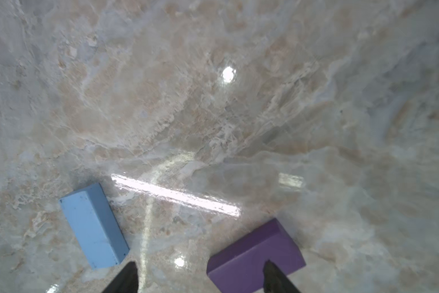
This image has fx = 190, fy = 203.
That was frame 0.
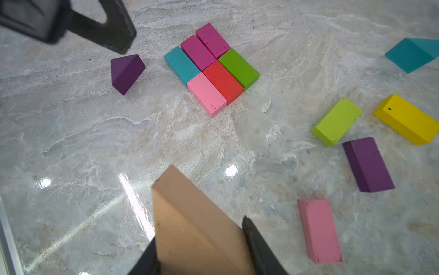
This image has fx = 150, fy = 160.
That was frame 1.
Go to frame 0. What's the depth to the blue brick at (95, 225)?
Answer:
0.145 meters.
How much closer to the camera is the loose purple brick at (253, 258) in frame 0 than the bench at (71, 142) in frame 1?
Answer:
0.103 meters.
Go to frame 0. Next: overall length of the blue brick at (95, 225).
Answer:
0.062 meters.
